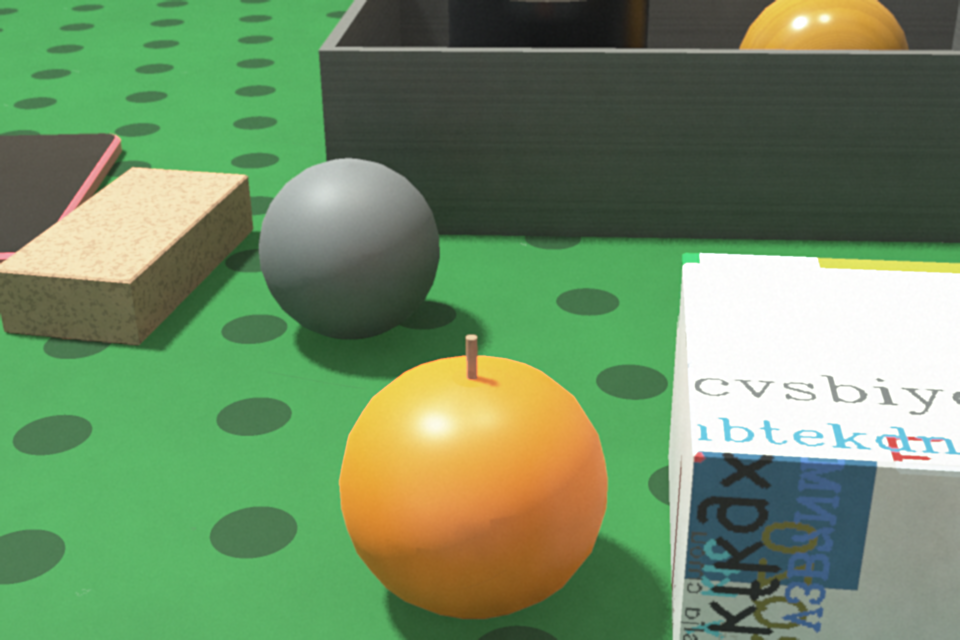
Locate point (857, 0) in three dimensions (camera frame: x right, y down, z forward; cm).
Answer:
(16.3, -13.8, 53.2)

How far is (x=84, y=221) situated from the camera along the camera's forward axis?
1.484 ft

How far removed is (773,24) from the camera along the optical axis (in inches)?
21.18

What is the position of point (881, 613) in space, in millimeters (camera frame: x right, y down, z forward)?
(81, 59, 249)

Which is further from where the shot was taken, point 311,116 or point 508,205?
point 311,116

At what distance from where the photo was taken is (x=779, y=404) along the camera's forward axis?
0.253m

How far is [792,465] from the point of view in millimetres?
236

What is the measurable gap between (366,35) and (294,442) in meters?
0.248

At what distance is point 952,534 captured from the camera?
0.782 ft

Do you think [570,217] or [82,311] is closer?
[82,311]

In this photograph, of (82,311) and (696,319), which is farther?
(82,311)

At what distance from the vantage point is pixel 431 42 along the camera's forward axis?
662 mm

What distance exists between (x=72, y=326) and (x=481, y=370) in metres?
0.196

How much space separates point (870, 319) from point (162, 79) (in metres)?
0.523

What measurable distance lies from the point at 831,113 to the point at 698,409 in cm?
25.2

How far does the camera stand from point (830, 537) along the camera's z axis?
0.242 metres

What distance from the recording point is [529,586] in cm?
27.0
